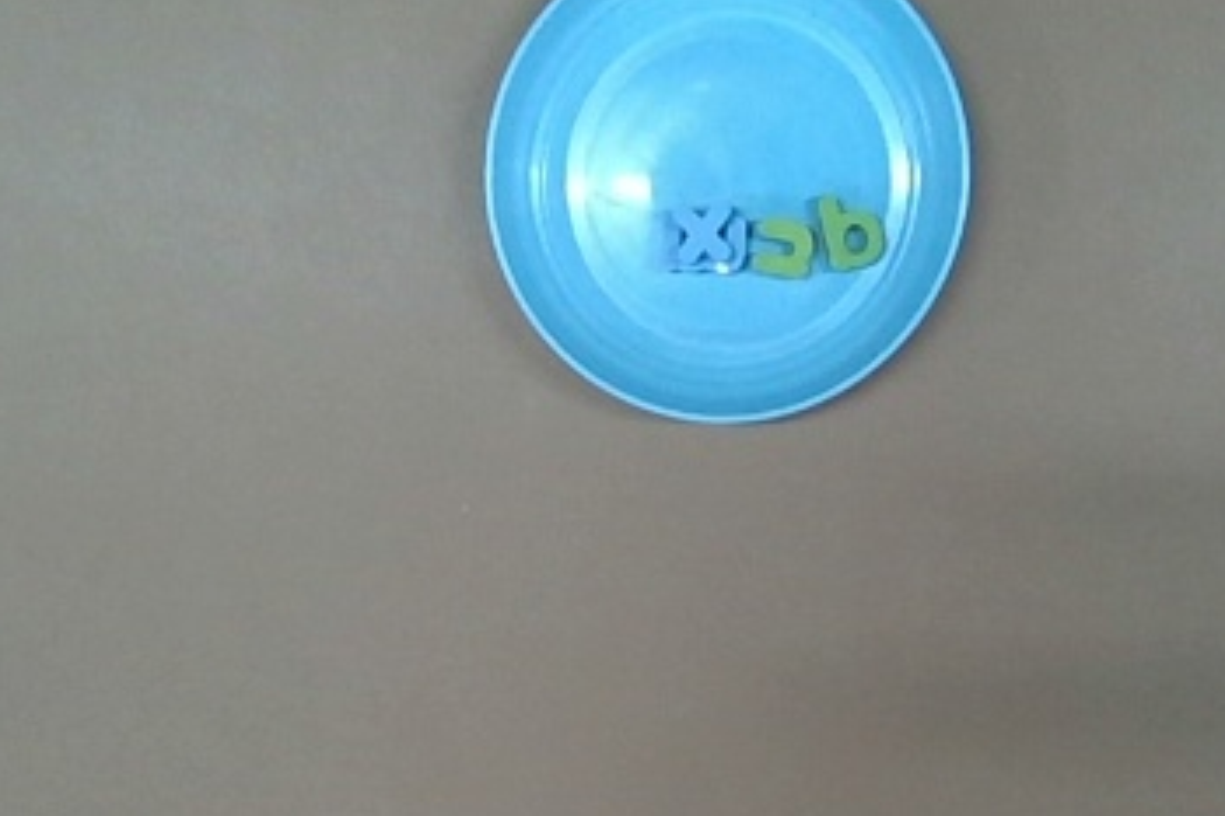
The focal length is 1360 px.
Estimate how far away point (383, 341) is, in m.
0.601
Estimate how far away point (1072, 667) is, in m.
0.620
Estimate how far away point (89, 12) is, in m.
0.576
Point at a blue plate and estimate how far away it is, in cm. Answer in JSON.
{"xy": [729, 166], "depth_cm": 57.5}
